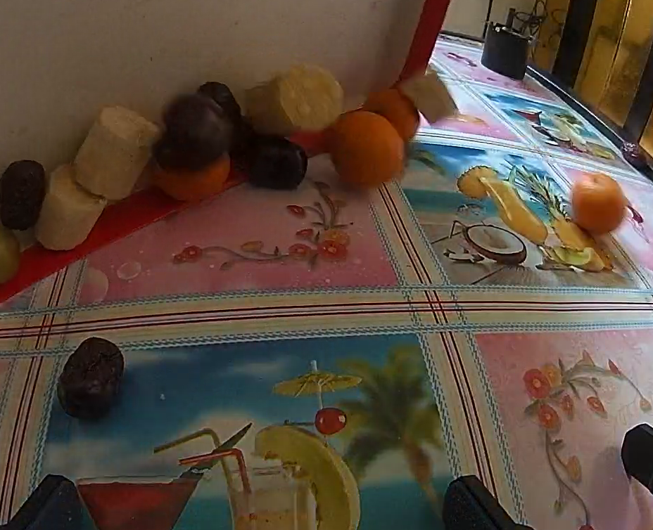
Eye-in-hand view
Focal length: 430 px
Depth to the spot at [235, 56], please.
~17.0 centimetres
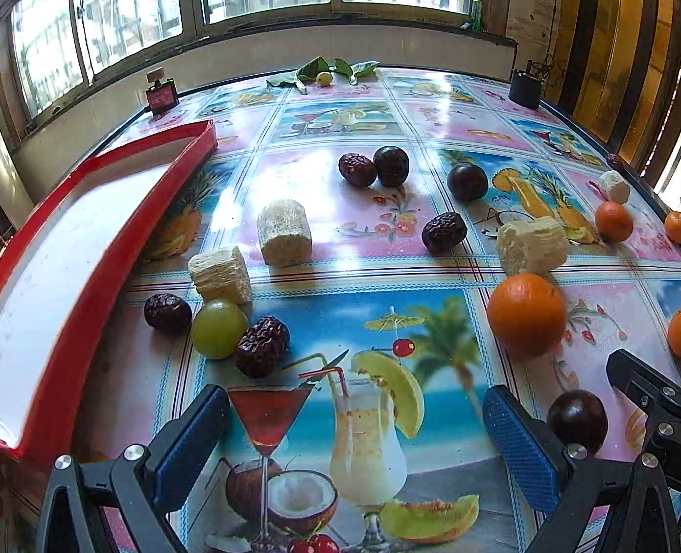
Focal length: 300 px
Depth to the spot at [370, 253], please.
~15.7 centimetres
